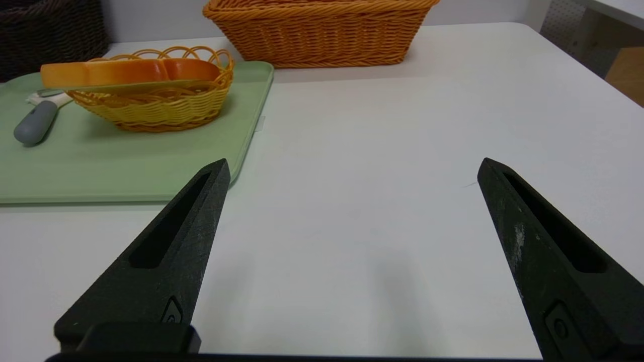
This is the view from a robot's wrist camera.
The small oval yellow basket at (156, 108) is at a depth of thirty-one centimetres.
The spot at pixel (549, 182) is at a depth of twenty-six centimetres.
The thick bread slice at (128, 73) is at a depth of twenty-eight centimetres.
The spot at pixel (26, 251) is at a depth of twenty-four centimetres.
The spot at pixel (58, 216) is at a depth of twenty-seven centimetres.
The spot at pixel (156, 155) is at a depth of thirty-two centimetres.
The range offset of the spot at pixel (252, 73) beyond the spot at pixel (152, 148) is eleven centimetres.
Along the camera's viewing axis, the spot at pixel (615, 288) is seven centimetres out.
